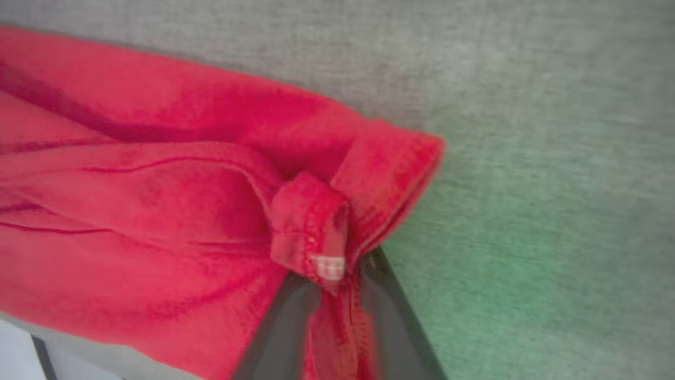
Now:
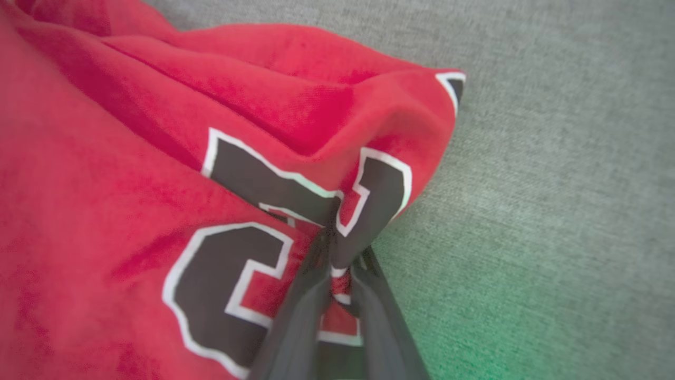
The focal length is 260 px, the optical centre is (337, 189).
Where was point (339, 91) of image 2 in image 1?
moved
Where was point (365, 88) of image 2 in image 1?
moved
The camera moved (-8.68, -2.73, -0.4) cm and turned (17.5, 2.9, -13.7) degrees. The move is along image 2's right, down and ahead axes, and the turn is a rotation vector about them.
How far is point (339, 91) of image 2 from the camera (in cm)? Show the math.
Match in image 1: it moved, so can't triangulate
Estimated depth ≈ 7.8 cm
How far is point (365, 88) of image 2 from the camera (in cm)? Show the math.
Match in image 1: it moved, so can't triangulate
Estimated depth ≈ 7.5 cm
